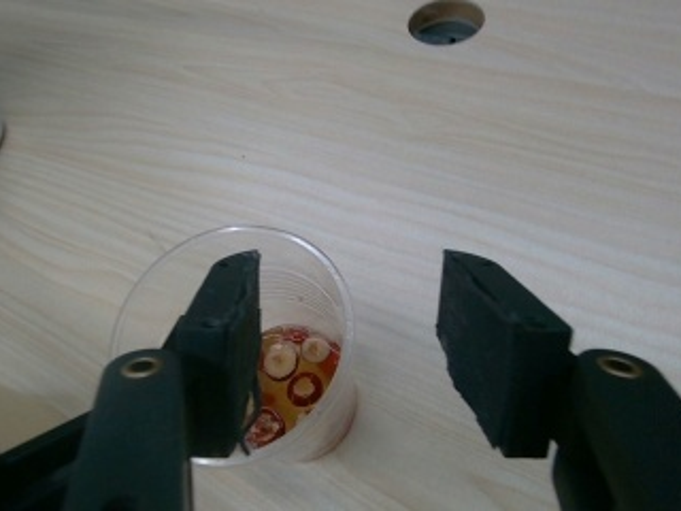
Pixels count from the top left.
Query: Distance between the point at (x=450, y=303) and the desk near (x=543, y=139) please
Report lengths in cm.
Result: About 19.6 centimeters
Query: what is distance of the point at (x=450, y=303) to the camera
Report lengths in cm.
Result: About 9.7 centimeters
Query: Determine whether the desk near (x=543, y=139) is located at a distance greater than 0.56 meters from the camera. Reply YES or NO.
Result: NO
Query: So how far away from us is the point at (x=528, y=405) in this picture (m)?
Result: About 0.076 meters
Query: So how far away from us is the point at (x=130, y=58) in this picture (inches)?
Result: About 14.1 inches
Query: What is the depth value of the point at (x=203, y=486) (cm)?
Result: About 19.7 centimeters
